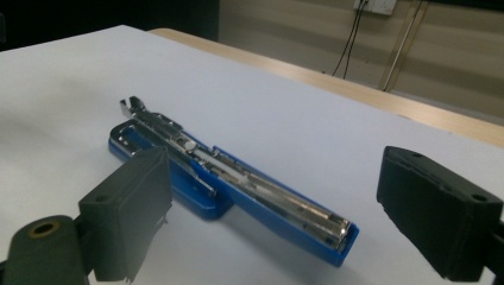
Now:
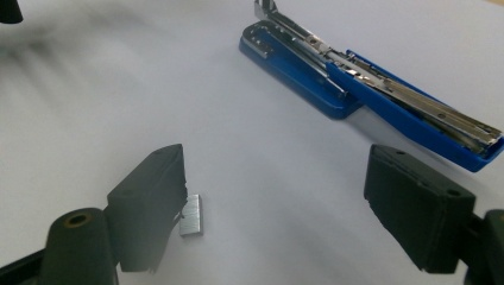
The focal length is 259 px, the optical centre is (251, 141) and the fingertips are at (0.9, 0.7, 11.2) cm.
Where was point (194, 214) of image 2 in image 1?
out of view
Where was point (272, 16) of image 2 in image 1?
[141, 114]
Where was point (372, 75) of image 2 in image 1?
[236, 171]
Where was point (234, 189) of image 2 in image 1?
out of view
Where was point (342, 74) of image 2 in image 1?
[207, 173]
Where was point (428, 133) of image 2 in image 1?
[292, 229]
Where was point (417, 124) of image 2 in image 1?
[281, 220]
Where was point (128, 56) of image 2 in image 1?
out of view
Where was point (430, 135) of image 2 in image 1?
[295, 231]
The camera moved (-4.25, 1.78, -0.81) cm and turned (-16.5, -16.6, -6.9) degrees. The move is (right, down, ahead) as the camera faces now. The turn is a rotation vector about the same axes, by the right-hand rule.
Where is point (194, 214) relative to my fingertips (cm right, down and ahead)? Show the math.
Match in image 1: out of view, so can't triangulate
Depth by eye ≈ 15.6 cm
Right of the camera = (x - centre x) × depth / focal length = (194 - 251) × 15.6 / 259 = -3.4 cm
Down from the camera = (y - centre y) × depth / focal length = (214 - 141) × 15.6 / 259 = 4.4 cm
Offset = (right, down, depth) - fingertips = (-3.4, 4.4, 15.6) - (0.9, 0.7, 11.2) = (-4.3, 3.7, 4.4) cm
Would the fingertips close on that exact spot? no
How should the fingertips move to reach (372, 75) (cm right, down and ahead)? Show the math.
Match in image 1: (236, 171)
Lens distortion: small
Corrected for the turn = (236, 171) rotated by (16.5, 16.6, 6.9) degrees = (314, 98)
Disparity in x = 314 - 372 = -58 px
Pixels from centre = 314 - 251 = 63 px
Depth = (focal length × move right - pixels from centre × move ahead) / disparity = (259 × (-4.25) - 63 × (-0.81)) / (-58) = (-1100.75 - (-51.03)) / (-58) = -1049.72 / (-58) = 18.1 cm
Right of the camera = (x - centre x) × depth / focal length = (372 - 251) × 18.1 / 259 = 8.5 cm
Down from the camera = (y - centre y) × depth / focal length = (75 - 141) × 18.1 / 259 = -4.6 cm
Offset = (right, down, depth) - fingertips = (8.5, -4.6, 18.1) - (0.9, 0.7, 11.2) = (7.6, -5.3, 6.9) cm
Would the fingertips close on that exact spot? no
